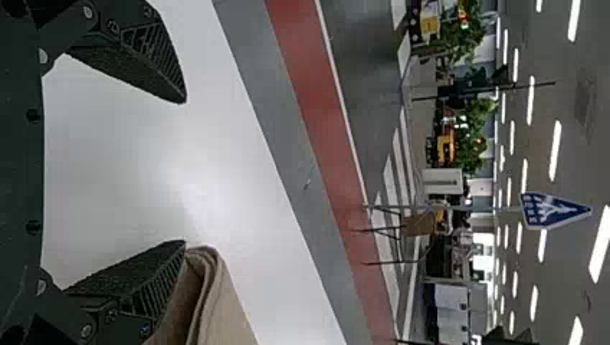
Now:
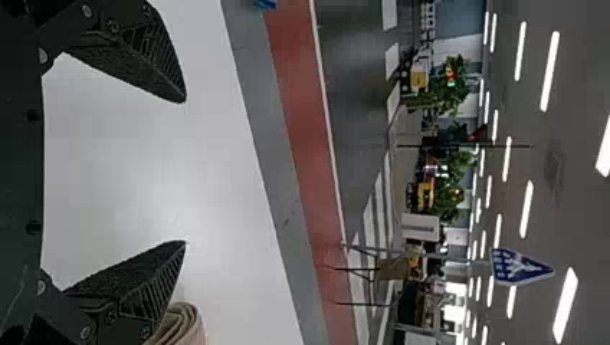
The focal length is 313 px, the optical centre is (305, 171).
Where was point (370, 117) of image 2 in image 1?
[380, 72]
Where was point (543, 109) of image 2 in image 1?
[570, 39]
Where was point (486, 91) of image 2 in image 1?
[504, 29]
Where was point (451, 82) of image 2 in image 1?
[464, 25]
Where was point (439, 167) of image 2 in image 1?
[458, 118]
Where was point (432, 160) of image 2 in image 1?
[450, 111]
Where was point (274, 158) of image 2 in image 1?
[284, 125]
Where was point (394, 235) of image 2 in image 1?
[417, 191]
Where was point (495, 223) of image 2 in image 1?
[521, 169]
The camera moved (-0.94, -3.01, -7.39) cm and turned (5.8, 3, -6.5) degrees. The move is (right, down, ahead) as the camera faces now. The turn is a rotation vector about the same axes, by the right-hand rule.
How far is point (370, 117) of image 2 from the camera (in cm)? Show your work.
Match in image 1: (380, 72)
Lens distortion: small
Without the rotation = (380, 72) rotated by (-5.8, -3, 6.5) degrees = (370, 115)
Parallax in y = 115 - 117 = -2 px, too small to triangulate
Estimated depth ~ 503.8 cm
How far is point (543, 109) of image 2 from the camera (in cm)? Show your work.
Match in image 1: (570, 39)
Lens distortion: small
Without the rotation = (570, 39) rotated by (-5.8, -3, 6.5) degrees = (546, 107)
Parallax in x = 546 - 543 = 3 px, too small to triangulate
Estimated depth ~ 522.1 cm
